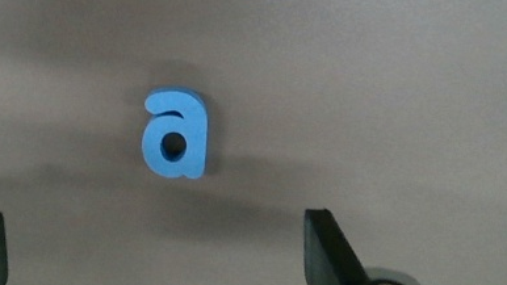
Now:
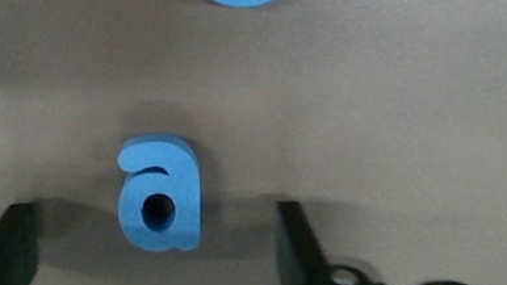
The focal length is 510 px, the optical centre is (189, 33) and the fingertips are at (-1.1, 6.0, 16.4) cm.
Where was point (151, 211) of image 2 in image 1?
[167, 145]
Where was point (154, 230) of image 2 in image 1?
[168, 160]
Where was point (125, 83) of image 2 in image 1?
[154, 45]
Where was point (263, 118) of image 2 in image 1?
[261, 82]
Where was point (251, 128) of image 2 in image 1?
[251, 88]
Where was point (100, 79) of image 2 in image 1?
[135, 41]
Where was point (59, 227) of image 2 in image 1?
[96, 150]
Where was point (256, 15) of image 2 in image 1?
out of view
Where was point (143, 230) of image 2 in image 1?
[160, 159]
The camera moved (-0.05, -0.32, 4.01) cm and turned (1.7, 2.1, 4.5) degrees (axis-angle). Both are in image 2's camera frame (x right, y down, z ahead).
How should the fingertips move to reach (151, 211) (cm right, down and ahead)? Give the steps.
Match in image 1: (167, 145)
Lens distortion: small
With the camera's turn undone = (167, 145) rotated by (-1.7, -2.1, -4.5) degrees = (158, 163)
Disparity in y = 163 - 211 = -48 px
Pixels from centre = 163 - 33 = 130 px
Depth = (focal length × move down - pixels from centre × move ahead) / disparity = (510 × (-0.32) - 130 × 4.01) / (-48) = (-163.2 - 521.3) / (-48) = -684.5 / (-48) = 14.3 cm
Right of the camera = (x - centre x) × depth / focal length = (151 - 189) × 14.3 / 510 = -1.1 cm
Down from the camera = (y - centre y) × depth / focal length = (211 - 33) × 14.3 / 510 = 5.0 cm
Offset = (right, down, depth) - fingertips = (-1.1, 5.0, 14.3) - (-1.1, 6.0, 16.4) = (0.0, -1.0, -2.1) cm
Is that point where the fingertips would close? maybe
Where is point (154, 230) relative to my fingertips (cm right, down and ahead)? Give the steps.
Match in image 1: (168, 160)
Lens distortion: small
With the camera's turn undone = (168, 160) rotated by (-1.7, -2.1, -4.5) degrees = (160, 178)
Disparity in y = 178 - 230 = -52 px
Pixels from centre = 178 - 33 = 145 px
Depth = (focal length × move down - pixels from centre × move ahead) / disparity = (510 × (-0.32) - 145 × 4.01) / (-52) = (-163.2 - 581.45) / (-52) = -744.65 / (-52) = 14.3 cm
Right of the camera = (x - centre x) × depth / focal length = (154 - 189) × 14.3 / 510 = -1.0 cm
Down from the camera = (y - centre y) × depth / focal length = (230 - 33) × 14.3 / 510 = 5.5 cm
Offset = (right, down, depth) - fingertips = (-1.0, 5.5, 14.3) - (-1.1, 6.0, 16.4) = (0.1, -0.5, -2.1) cm
Is that point where the fingertips would close? yes
